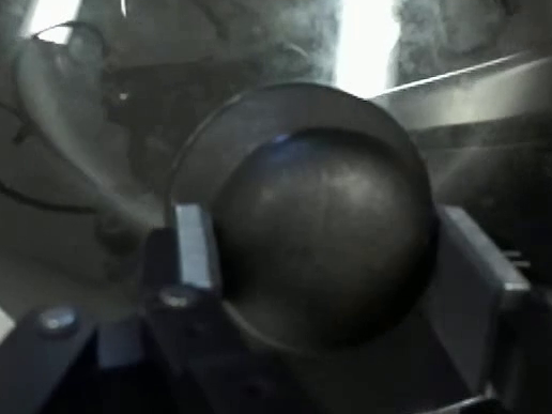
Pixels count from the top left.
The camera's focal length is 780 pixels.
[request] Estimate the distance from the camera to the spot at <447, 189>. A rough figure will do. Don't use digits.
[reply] twenty-two centimetres
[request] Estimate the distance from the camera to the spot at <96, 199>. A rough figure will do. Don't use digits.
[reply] twenty centimetres
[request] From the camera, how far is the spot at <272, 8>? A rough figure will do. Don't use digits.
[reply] twenty centimetres
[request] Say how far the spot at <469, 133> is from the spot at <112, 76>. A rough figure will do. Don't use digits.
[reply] ten centimetres
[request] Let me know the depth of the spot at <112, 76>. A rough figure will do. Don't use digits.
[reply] twenty centimetres
